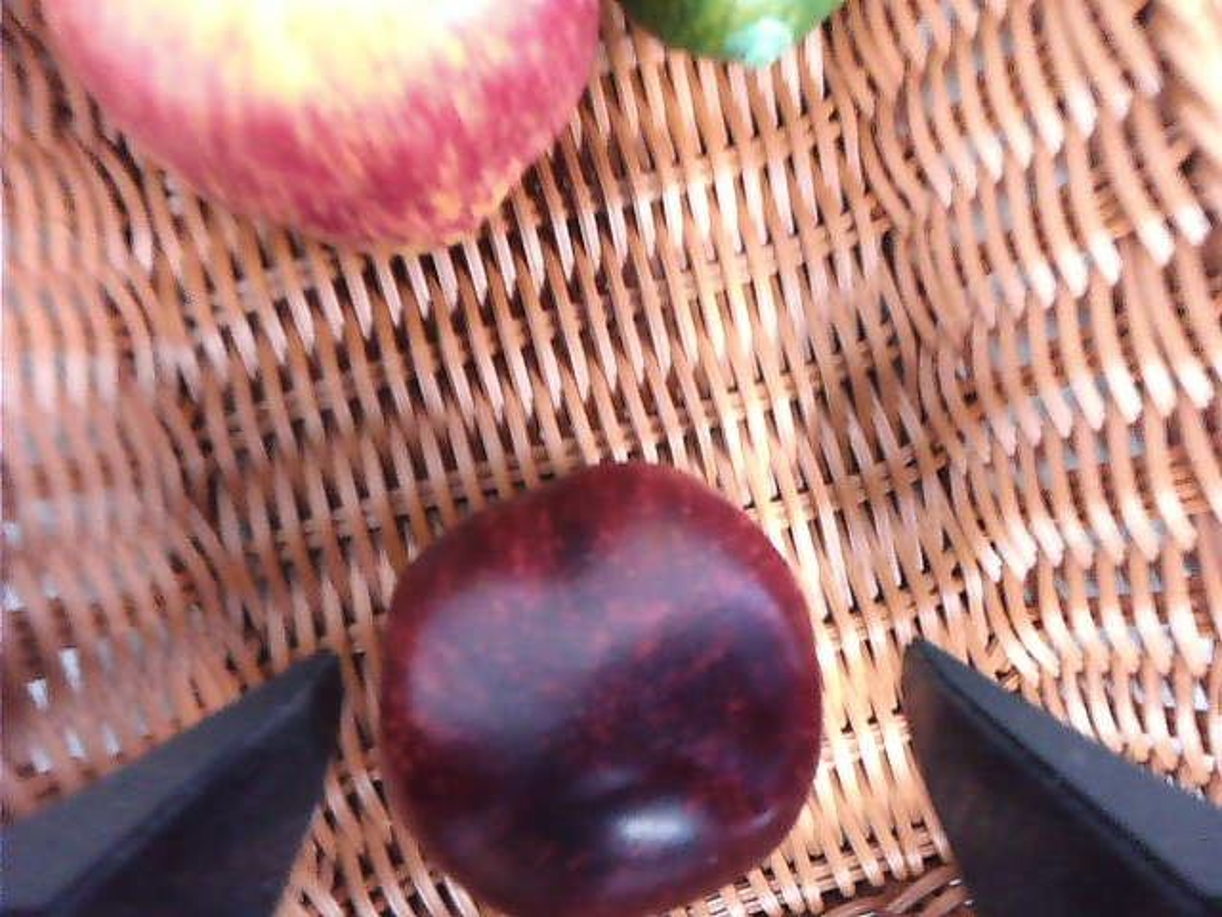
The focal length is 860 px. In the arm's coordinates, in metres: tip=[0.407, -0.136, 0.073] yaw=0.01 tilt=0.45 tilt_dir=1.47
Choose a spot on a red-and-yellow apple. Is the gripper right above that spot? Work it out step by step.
Red-and-yellow apple: pixel (354, 119)
Spot straight below the gripper: (632, 668)
Error right in the image ≈ -0.032 m
Error up in the image ≈ 0.066 m
Image right, in the arm's axes = (cos(yaw), sin(yaw)) = (cos(0.01), sin(0.01)) = (1.000, 0.010)
Image up, in the arm's axes = (-sin(yaw), cos(yaw)) = (-0.010, 1.000)
Move = error right * image right + error up * image up = -0.032 * (1.000, 0.010) + 0.066 * (-0.010, 1.000) = (-0.033, 0.066) m
Goal = tip + move = (0.407, -0.136) + (-0.033, 0.066) = (0.374, -0.070) m
Distance to move = sqrt((-0.033)^2 + 0.066^2) = 0.074 m
Lined up (within 0.02 m)? 0.074 >= 0.02, so no
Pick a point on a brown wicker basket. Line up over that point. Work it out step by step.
Brown wicker basket: pixel (888, 281)
Spot straight below the gripper: (632, 668)
Error right in the image ≈ 0.051 m
Error up in the image ≈ 0.065 m
Image right, in the arm's axes = (cos(yaw), sin(yaw)) = (cos(0.01), sin(0.01)) = (1.000, 0.010)
Image up, in the arm's axes = (-sin(yaw), cos(yaw)) = (-0.010, 1.000)
Move = error right * image right + error up * image up = 0.051 * (1.000, 0.010) + 0.065 * (-0.010, 1.000) = (0.050, 0.066) m
Goal = tip + move = (0.407, -0.136) + (0.050, 0.066) = (0.457, -0.070) m
Distance to move = sqrt(0.050^2 + 0.066^2) = 0.083 m
Lined up before the move (within 0.02 m)? 0.083 >= 0.02, so no
